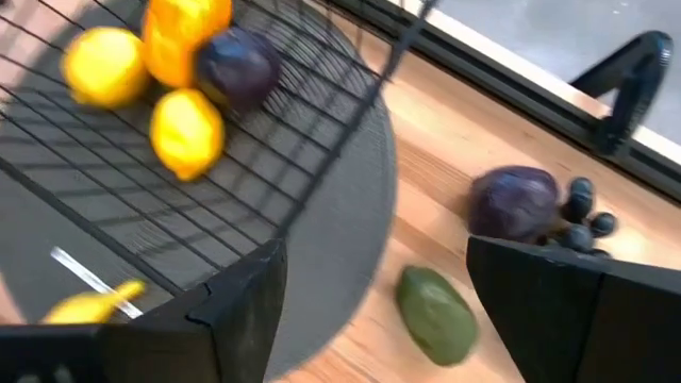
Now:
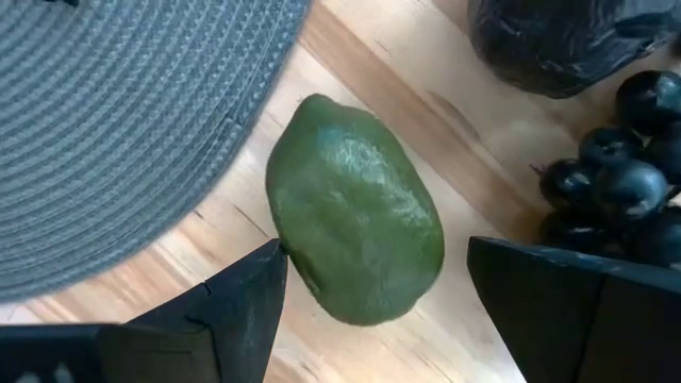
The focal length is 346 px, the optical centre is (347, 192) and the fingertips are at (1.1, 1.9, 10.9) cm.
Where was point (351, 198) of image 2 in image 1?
[435, 310]
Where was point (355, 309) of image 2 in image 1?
[445, 358]
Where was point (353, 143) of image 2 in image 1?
[431, 287]
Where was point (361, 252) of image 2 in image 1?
[444, 332]
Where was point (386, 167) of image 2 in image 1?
[448, 296]
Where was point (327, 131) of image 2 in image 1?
[419, 283]
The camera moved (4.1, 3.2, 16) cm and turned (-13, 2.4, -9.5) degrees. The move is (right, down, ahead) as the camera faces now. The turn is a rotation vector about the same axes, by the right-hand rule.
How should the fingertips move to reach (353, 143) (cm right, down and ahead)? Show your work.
In image 1: (431, 287)
Lens distortion: small
Corrected for the turn = (431, 287) rotated by (13, -2.4, 9.5) degrees = (403, 217)
Parallax in y = 217 - 143 = 74 px
Pixels from centre = 217 - 192 = 25 px
Depth = (focal length · move down - pixels from centre · move ahead) / parallax = (346 · 3.2 - 25 · 16) / 74 = (1107.2 - 400) / 74 = 707.2 / 74 = 9.6 cm
Right of the camera = (x - centre x) · depth / focal length = (353 - 347) · 9.6 / 346 = 0.2 cm
Down from the camera = (y - centre y) · depth / focal length = (143 - 192) · 9.6 / 346 = -1.4 cm
Offset = (right, down, depth) - fingertips = (0.2, -1.4, 9.6) - (1.1, 1.9, 10.9) = (-0.9, -3.3, -1.3) cm
Would closing now pinch that exact spot? no
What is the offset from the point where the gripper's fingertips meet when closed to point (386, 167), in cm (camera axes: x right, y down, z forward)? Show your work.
In image 1: (448, 296)
Lens distortion: small
Corrected for the turn = (448, 296) rotated by (13, -2.4, 9.5) degrees = (417, 227)
Parallax in y = 227 - 167 = 60 px
Pixels from centre = 227 - 192 = 35 px
Depth = (focal length · move down - pixels from centre · move ahead) / parallax = (346 · 3.2 - 35 · 16) / 60 = (1107.2 - 560) / 60 = 547.2 / 60 = 9.1 cm
Right of the camera = (x - centre x) · depth / focal length = (386 - 347) · 9.1 / 346 = 1.0 cm
Down from the camera = (y - centre y) · depth / focal length = (167 - 192) · 9.1 / 346 = -0.7 cm
Offset = (right, down, depth) - fingertips = (1.0, -0.7, 9.1) - (1.1, 1.9, 10.9) = (-0.1, -2.6, -1.8) cm
Would closing now pinch that exact spot? no
